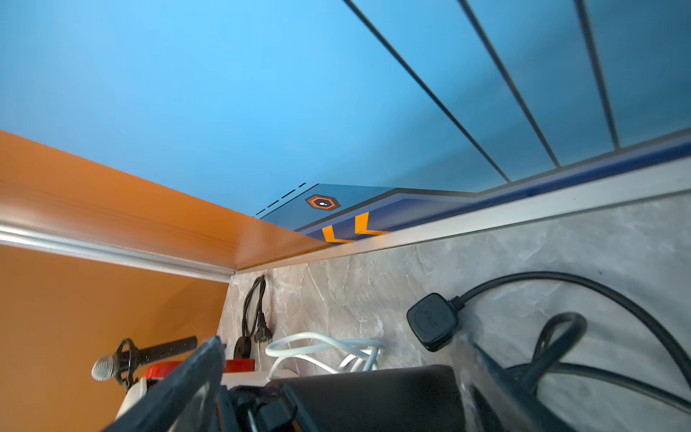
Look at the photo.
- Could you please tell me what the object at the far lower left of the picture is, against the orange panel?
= It is a microphone with a silver mesh head.
- Estimate depth: the surface at (600, 166). (in centimeters)
= 20.5
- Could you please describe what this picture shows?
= A wide, tilted view shows a grey marbled surface with black and white cables and a microphone on it, bordered by blue and orange panels, with dark gripper parts at the bottom edge.
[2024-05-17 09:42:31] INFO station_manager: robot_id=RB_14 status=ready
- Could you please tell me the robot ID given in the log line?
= The robot ID is RB_14.
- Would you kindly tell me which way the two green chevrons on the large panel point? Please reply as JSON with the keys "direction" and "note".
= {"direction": null, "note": "The two chevron-like marks on the panel are yellow-orange, not green."}
